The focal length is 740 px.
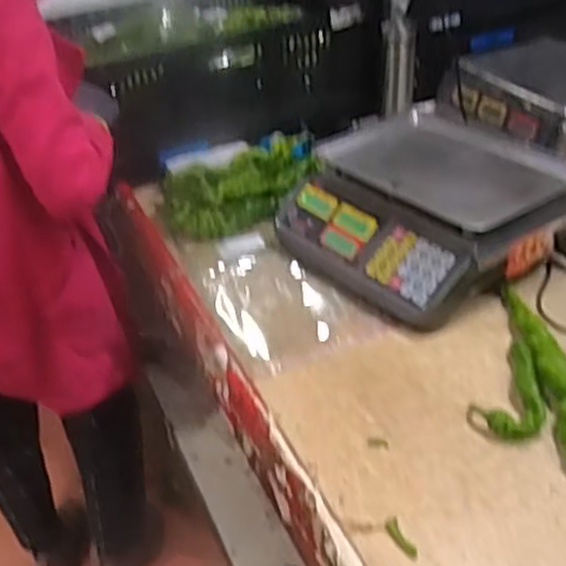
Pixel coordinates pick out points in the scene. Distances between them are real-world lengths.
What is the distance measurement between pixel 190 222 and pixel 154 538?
3.101 ft

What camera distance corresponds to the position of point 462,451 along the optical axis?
33.41 inches

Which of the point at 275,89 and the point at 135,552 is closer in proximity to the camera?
the point at 275,89

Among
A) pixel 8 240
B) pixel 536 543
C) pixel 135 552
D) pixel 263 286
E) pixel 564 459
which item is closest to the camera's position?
pixel 536 543

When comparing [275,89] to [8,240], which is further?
[275,89]

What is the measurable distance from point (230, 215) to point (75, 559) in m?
1.013

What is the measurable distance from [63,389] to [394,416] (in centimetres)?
58.1

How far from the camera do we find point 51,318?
3.658 ft

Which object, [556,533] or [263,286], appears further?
[263,286]

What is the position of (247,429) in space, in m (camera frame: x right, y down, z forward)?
(-0.043, 0.173, 0.869)

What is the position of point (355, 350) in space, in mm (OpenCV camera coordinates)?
(93, 89, 993)

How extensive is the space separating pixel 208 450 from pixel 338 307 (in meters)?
0.452

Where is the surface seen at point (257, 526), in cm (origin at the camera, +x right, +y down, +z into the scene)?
(-4.5, 41.0, 124.0)

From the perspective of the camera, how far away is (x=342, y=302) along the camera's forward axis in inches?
42.83

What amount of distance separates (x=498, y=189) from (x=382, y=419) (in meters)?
0.430

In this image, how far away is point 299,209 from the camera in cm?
119.3

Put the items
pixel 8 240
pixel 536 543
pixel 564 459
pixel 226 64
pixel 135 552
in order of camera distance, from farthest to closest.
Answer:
pixel 135 552 → pixel 226 64 → pixel 8 240 → pixel 564 459 → pixel 536 543

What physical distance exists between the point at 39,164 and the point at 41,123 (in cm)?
5.5

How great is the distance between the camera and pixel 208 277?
1165mm

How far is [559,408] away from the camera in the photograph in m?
0.872

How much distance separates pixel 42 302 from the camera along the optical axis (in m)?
1.094

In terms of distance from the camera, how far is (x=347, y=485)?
0.803 m

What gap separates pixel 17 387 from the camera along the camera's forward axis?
1128 millimetres
